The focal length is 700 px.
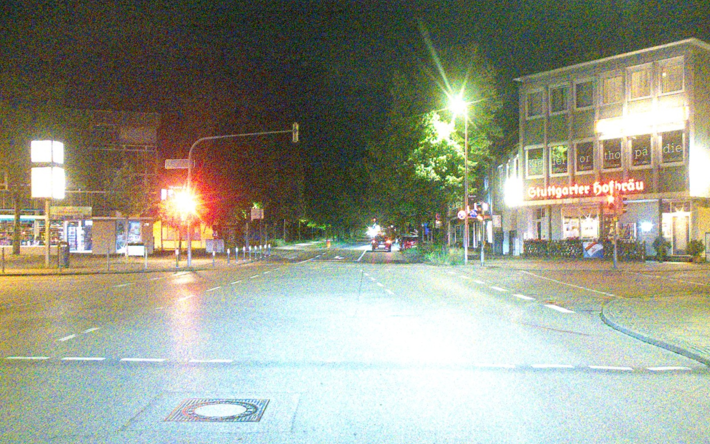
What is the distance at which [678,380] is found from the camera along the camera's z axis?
7.60 meters

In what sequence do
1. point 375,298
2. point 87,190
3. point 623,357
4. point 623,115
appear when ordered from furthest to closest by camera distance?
point 87,190 → point 623,115 → point 375,298 → point 623,357

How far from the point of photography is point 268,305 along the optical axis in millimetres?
15103

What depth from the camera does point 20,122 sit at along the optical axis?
4492 cm

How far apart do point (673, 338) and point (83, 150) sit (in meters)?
40.7

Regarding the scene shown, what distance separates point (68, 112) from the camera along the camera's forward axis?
44.1 meters

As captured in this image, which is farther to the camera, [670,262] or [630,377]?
[670,262]

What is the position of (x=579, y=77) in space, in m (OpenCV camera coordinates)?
(12.19, -7.46, 37.76)

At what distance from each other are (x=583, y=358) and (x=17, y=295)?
48.6 ft

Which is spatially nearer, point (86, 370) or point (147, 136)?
point (86, 370)

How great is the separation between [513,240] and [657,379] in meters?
41.6

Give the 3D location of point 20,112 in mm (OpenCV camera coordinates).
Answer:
(-20198, -6314, 42559)

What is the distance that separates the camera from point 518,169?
43.0m

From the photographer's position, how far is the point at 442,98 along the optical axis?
4083 cm

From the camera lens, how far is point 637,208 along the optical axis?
37619 millimetres

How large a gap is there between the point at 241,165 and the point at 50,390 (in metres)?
51.4

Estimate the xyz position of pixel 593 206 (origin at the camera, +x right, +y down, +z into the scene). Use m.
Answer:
(13.64, -0.84, 39.68)

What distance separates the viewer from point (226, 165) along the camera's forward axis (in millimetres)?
57666

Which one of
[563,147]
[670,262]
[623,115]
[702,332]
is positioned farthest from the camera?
[563,147]

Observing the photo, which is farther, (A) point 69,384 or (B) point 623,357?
(B) point 623,357

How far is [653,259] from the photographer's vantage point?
1421 inches

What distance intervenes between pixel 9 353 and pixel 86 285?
44.0ft

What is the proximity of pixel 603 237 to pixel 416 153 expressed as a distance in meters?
11.0
